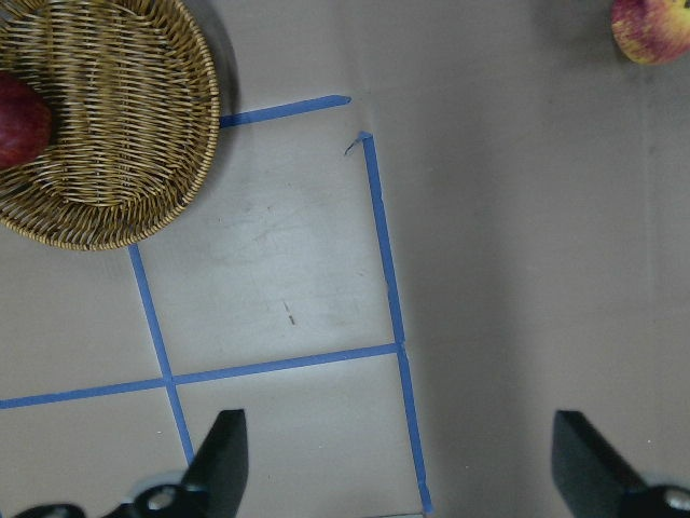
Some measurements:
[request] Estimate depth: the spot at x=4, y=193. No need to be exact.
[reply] I'd say 17 inches.
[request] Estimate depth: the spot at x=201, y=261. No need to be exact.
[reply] I'd say 19 inches.
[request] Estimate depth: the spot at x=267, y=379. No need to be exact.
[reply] I'd say 20 inches.
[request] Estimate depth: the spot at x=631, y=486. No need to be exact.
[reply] I'd say 4 inches.
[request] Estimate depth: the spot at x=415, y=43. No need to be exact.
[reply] I'd say 17 inches.
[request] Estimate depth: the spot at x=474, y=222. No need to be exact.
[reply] I'd say 18 inches.
